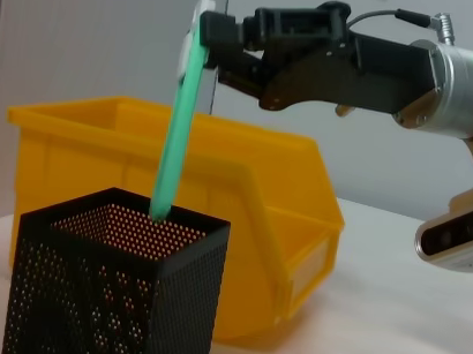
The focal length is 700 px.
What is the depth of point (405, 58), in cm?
41.8
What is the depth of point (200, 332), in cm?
33.7
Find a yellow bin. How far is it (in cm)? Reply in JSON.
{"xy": [279, 180], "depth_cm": 55.7}
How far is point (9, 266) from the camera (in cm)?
52.2
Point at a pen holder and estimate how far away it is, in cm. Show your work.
Location: (107, 279)
Endpoints: (13, 271), (222, 271)
Span in pixels = 222 − 13 = 209 px
Actual span ≈ 9.5 cm
Depth = focal length × actual span / span in pixels = 700 × 9.5 / 209 = 31.8 cm
